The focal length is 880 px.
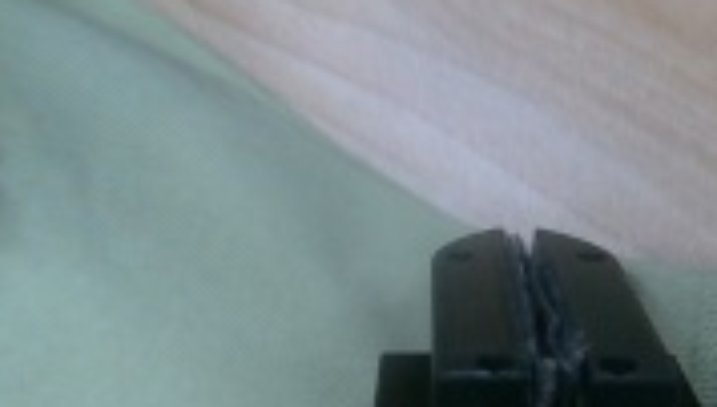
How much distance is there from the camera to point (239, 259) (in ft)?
0.352

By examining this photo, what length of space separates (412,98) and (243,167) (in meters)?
0.041

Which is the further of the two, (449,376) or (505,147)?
(505,147)

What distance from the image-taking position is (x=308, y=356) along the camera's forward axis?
0.100 meters

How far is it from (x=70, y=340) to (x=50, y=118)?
0.110 feet

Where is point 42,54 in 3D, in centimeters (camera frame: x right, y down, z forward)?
(-4.3, -2.0, 12.6)

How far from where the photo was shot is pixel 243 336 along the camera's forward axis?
10.3 cm

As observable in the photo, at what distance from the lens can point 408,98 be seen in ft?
0.480

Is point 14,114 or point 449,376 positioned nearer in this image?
point 449,376

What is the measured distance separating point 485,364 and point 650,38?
90 millimetres

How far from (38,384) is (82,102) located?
0.040m

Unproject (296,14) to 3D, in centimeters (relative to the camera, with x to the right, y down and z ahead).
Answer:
(-1.0, -3.3, 15.7)

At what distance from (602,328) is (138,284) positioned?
0.058 metres

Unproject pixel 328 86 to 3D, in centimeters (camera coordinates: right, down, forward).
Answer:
(-0.5, -1.9, 14.9)

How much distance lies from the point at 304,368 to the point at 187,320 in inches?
0.63

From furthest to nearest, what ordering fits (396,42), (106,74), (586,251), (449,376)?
(396,42), (106,74), (586,251), (449,376)

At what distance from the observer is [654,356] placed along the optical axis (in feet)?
0.248

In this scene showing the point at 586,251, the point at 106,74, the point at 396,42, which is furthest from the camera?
the point at 396,42

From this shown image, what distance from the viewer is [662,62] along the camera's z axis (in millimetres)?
144

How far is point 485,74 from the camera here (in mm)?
147

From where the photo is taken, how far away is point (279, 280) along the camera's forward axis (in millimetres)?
105

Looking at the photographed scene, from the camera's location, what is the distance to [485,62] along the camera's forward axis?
148 mm

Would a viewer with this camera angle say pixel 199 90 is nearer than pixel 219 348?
No
